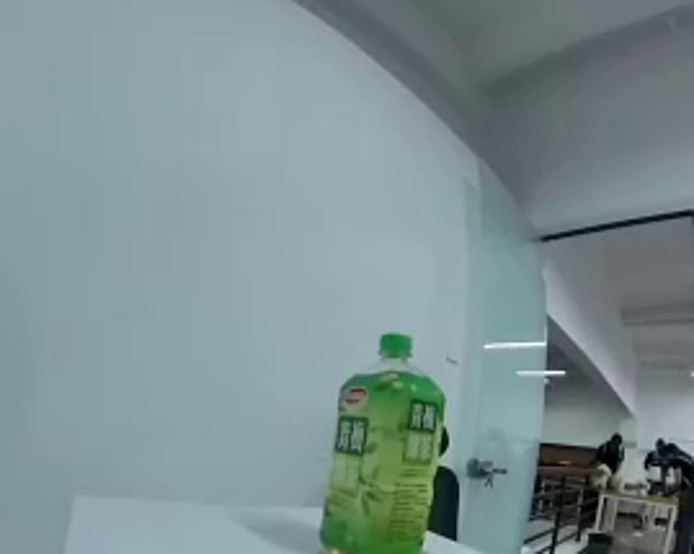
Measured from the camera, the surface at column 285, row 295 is 102.3 centimetres away.
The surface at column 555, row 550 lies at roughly 340.1 centimetres from the camera.
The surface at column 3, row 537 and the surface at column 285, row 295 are 85.3 centimetres apart.
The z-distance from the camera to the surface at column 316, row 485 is 94.6 centimetres.
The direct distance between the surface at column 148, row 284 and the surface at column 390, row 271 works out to 83.5 centimetres.
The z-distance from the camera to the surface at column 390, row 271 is 138.0 centimetres.
